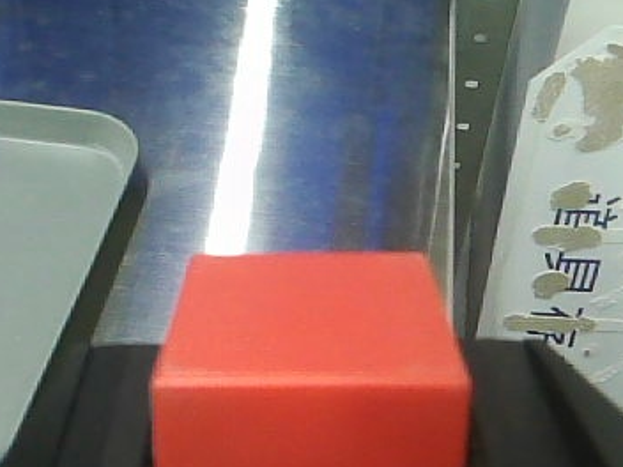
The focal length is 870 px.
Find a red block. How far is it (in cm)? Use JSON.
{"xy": [312, 388], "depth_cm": 8.6}
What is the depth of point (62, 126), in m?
0.417
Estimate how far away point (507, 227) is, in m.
0.946
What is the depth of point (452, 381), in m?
0.088
